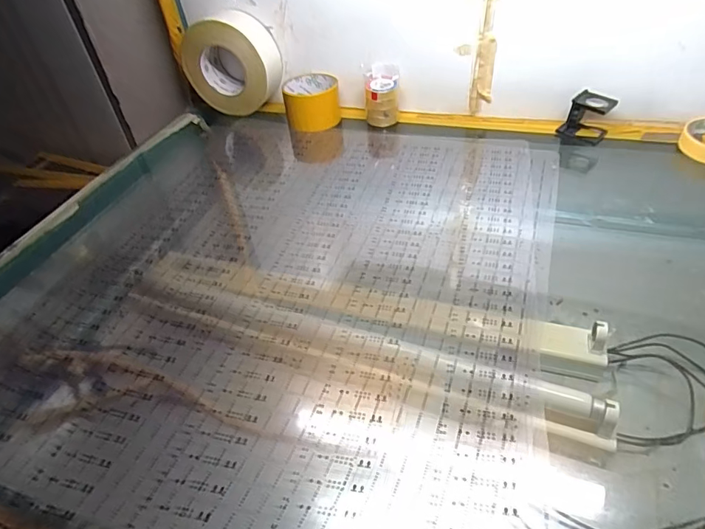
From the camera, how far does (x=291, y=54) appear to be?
0.693 meters

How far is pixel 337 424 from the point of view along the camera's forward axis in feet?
1.085

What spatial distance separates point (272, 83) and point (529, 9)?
379mm

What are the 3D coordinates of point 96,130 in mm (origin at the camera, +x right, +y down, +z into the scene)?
(-643, -337, 1128)

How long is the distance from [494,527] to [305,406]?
151 mm

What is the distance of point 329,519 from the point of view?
0.888 ft

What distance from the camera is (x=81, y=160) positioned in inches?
44.95

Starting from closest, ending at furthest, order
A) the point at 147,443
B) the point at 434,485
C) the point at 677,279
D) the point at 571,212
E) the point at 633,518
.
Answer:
1. the point at 434,485
2. the point at 147,443
3. the point at 633,518
4. the point at 677,279
5. the point at 571,212

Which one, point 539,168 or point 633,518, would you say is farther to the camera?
point 539,168

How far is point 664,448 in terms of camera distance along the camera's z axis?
18.54 inches

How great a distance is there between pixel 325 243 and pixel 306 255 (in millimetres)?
26

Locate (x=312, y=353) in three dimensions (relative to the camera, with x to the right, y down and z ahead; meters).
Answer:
(-0.034, 0.075, 0.381)

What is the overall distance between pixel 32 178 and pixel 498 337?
3.764 feet

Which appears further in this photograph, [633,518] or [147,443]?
[633,518]

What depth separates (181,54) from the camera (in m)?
0.705

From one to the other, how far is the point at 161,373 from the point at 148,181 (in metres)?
0.416

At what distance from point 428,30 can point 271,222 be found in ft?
1.135

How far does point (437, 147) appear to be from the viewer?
0.620 m

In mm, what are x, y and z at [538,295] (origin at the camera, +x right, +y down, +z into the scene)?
(168, 28, 408)

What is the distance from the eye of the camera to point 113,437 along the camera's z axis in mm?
341

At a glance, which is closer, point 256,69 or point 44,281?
point 44,281

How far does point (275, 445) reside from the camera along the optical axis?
0.323m

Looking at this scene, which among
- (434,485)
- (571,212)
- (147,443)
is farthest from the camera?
(571,212)
